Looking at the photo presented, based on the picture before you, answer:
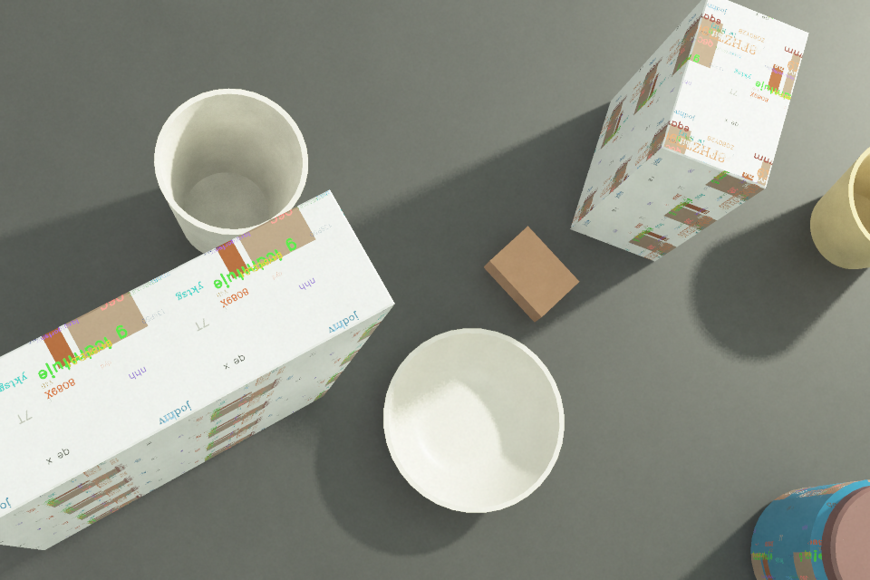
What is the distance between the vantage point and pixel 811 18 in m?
0.919

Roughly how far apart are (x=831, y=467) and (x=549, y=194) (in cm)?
25.4

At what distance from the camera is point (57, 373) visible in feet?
1.621

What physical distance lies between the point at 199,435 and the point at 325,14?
1.157ft

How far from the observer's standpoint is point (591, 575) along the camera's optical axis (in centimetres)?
81.1

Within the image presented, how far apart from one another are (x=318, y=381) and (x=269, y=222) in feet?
0.585

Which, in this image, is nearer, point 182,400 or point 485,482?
point 182,400

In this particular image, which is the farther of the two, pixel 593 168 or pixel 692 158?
pixel 593 168

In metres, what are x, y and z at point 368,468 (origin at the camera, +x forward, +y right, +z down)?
(0.800, -0.040, 0.108)

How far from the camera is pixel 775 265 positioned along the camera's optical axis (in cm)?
87.6

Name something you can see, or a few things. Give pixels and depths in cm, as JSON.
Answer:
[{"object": "box", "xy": [691, 130], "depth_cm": 69.3}, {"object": "block", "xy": [531, 274], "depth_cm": 82.5}]

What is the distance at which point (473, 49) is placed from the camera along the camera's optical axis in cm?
86.8

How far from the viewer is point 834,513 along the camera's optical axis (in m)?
0.741

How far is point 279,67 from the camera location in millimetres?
842

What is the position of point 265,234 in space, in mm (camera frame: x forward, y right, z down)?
(519, -67, -22)

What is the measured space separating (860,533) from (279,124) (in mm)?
395

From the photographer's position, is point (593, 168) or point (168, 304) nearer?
point (168, 304)

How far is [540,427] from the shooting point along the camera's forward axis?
80.7 centimetres
